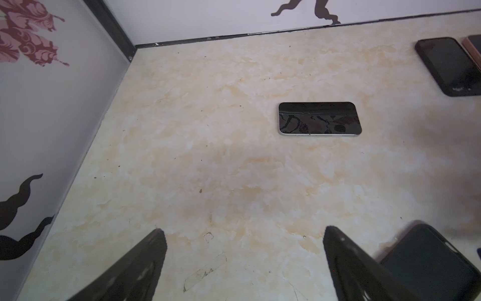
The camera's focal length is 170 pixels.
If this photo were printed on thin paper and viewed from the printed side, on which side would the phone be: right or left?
right

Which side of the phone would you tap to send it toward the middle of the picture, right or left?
right

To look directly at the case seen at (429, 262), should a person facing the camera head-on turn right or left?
left

